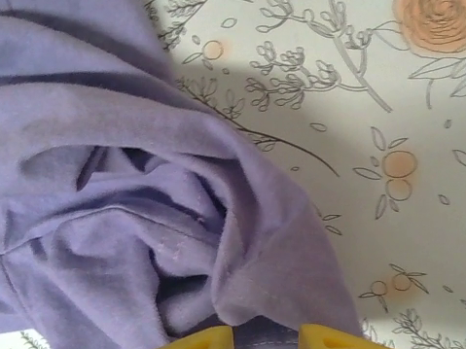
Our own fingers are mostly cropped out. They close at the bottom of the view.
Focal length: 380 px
Query: How far sideways, vertically and forward or back is the t-shirt near x=132, y=208 from the tool tip?
Result: 0.051 meters to the left; 0.005 meters up; 0.064 meters forward
